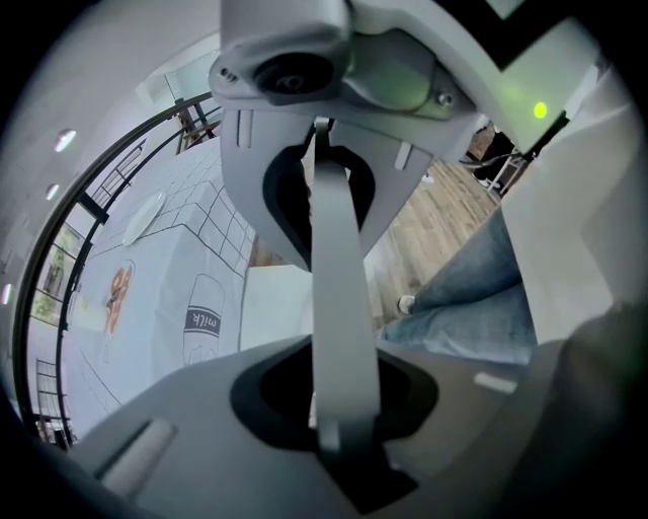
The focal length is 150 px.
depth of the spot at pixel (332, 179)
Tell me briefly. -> 9.0 cm, roughly.
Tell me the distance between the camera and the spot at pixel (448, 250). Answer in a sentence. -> That's 96.3 cm.
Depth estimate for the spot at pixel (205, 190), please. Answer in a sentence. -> Its depth is about 23.0 cm.
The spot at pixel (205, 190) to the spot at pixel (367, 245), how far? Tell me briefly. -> Just about 31.7 cm.
